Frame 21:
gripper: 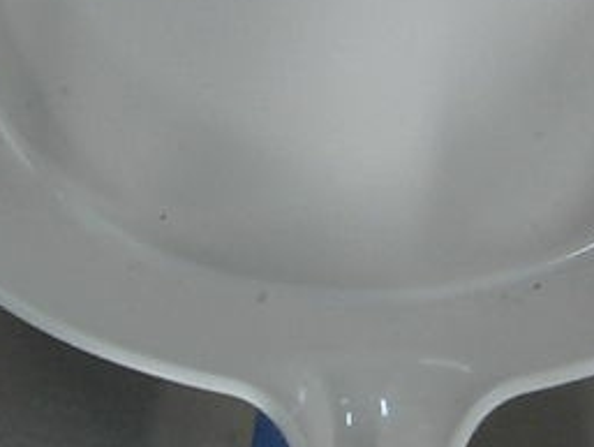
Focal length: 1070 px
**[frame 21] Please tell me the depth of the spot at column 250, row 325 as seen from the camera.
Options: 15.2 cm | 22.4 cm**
22.4 cm

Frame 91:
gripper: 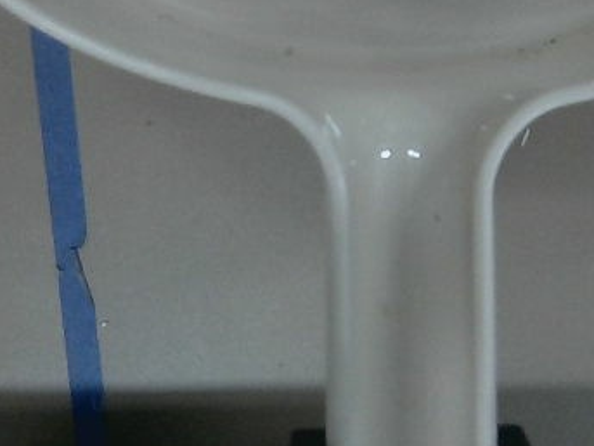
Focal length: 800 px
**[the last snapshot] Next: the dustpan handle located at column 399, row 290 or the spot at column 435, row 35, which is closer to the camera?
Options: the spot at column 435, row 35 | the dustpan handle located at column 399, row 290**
the dustpan handle located at column 399, row 290

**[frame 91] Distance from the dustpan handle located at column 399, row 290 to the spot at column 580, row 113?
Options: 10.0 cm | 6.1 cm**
10.0 cm

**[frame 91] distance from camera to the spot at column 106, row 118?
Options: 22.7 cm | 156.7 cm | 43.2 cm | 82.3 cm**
22.7 cm

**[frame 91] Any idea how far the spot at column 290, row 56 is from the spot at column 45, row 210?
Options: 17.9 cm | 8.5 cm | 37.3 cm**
8.5 cm

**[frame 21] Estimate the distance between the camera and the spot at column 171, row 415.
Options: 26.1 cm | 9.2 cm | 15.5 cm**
26.1 cm

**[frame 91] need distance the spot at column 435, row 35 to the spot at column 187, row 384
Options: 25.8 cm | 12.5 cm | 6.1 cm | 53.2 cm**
12.5 cm

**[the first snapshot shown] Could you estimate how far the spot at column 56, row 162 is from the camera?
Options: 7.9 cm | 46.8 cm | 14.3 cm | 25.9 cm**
25.9 cm

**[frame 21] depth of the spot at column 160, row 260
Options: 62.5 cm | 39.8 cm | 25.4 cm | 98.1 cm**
25.4 cm

